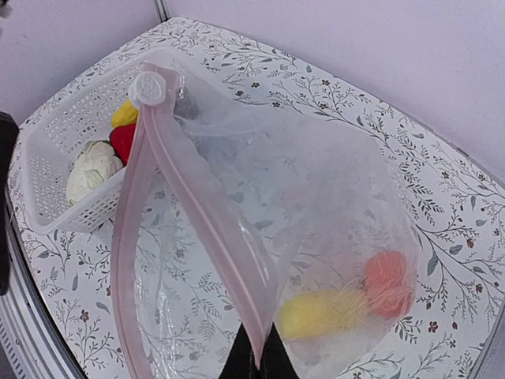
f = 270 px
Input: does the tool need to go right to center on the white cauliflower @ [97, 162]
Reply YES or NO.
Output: NO
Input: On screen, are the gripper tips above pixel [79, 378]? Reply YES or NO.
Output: YES
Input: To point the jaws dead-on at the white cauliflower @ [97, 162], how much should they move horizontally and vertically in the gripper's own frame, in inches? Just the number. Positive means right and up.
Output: (-8.9, -1.0)
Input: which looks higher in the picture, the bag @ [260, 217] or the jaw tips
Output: the bag @ [260, 217]
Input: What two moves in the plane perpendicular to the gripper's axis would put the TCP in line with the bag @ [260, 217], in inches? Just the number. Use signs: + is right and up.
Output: (0.4, -4.3)
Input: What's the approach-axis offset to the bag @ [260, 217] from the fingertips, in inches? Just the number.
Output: 10.1
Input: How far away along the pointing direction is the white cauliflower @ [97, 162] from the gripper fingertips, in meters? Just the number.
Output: 0.267
